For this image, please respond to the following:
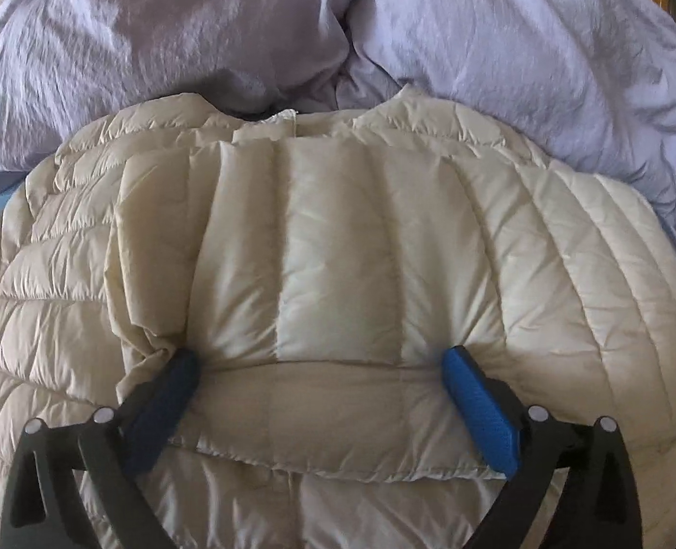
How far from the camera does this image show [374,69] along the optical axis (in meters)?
0.215

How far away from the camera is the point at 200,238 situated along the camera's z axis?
10.1 centimetres

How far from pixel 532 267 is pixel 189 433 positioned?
0.166 metres

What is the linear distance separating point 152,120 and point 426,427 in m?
0.240

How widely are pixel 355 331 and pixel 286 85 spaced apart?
22.4cm

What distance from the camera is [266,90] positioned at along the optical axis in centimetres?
21.4

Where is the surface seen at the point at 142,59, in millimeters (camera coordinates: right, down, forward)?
(-156, -174, 151)

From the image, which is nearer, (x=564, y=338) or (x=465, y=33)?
(x=564, y=338)

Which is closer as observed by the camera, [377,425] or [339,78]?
[377,425]

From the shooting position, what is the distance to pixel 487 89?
18.7 cm

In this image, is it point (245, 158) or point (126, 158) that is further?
point (126, 158)

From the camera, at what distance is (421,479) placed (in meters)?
0.073

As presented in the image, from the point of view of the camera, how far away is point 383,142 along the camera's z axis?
0.169m

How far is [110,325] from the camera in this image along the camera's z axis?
8.8 cm

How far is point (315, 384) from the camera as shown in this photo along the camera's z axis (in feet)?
0.302

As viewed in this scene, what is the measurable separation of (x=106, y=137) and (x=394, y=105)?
0.220 meters

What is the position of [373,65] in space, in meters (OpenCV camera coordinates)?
(0.033, -0.184, 0.213)
